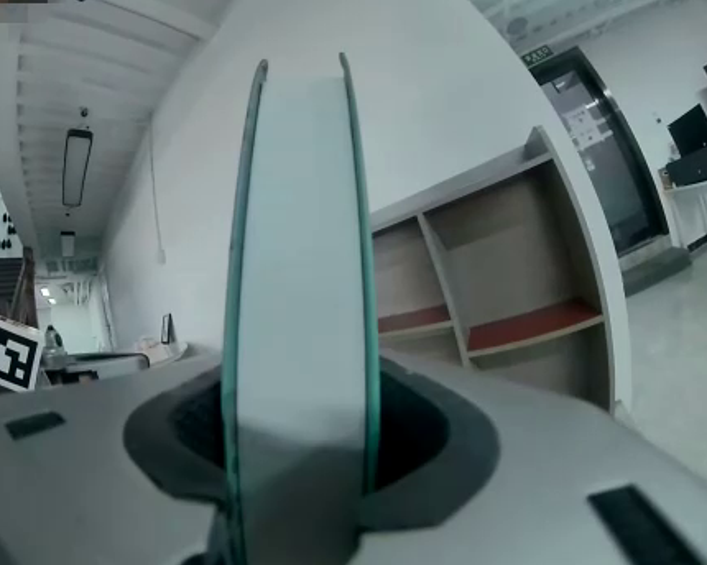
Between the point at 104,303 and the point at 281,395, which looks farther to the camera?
the point at 104,303

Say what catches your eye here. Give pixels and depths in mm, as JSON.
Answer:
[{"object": "book", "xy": [298, 303], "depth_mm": 75}]

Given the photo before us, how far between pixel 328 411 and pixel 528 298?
1.857 ft

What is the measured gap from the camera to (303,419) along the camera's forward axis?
0.231ft

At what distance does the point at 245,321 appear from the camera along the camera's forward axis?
72 mm

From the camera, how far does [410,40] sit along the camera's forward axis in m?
0.460

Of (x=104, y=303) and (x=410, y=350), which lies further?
(x=104, y=303)

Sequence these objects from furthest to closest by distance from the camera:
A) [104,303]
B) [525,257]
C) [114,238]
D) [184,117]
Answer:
[104,303] → [114,238] → [184,117] → [525,257]

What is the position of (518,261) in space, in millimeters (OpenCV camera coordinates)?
(349, -30, 489)

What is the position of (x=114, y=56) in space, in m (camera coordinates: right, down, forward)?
(-1.486, -1.358, 0.686)

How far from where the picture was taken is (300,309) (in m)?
0.075

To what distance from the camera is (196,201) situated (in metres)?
1.041

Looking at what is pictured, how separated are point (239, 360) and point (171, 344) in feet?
5.873

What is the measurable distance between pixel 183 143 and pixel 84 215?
9.325 ft

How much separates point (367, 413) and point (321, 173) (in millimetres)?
79

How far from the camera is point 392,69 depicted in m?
0.506

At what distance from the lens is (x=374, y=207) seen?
0.624 meters

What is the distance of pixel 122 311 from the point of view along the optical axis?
2311 millimetres
